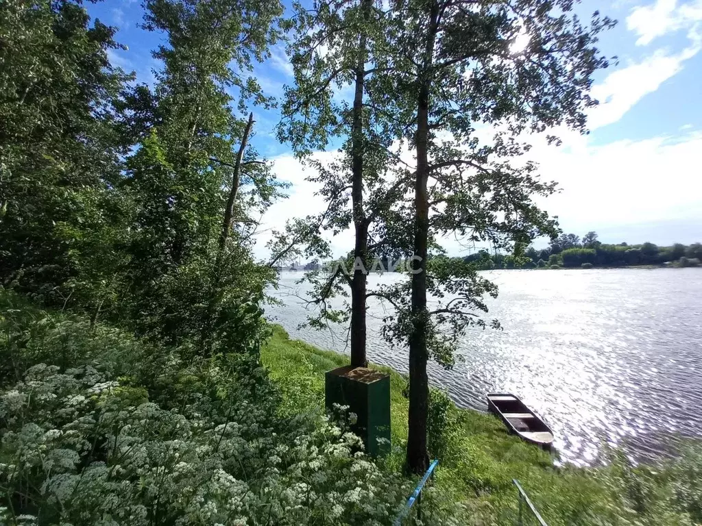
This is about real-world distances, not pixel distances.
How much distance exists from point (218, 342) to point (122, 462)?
4.16 metres

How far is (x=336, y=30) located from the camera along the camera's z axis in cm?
802

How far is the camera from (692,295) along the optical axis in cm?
4156

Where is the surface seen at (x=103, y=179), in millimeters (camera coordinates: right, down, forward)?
(-11044, -3742, 13508)

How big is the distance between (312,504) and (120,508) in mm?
1857

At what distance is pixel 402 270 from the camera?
723 centimetres

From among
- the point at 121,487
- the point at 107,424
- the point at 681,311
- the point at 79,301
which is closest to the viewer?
the point at 121,487

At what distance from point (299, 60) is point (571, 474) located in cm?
1400

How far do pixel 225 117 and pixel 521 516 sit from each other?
13407mm

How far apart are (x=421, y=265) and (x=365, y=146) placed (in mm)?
3190

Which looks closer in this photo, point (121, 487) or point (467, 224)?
point (121, 487)

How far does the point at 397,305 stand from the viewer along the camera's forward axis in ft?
23.7

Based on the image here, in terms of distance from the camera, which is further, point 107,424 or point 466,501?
point 466,501

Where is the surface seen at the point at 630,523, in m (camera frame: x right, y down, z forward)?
(3.86, 3.60, 4.19)

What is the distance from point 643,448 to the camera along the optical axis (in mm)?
12617

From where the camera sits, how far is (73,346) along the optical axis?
4.62 meters

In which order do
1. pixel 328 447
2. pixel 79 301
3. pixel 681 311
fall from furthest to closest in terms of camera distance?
pixel 681 311
pixel 79 301
pixel 328 447

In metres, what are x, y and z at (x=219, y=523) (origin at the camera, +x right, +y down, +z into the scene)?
(-0.99, 1.95, 2.26)

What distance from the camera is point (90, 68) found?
1280 cm

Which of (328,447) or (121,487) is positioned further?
(328,447)

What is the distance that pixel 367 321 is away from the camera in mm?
28516

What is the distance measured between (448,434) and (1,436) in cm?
962

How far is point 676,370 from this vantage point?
61.6 ft
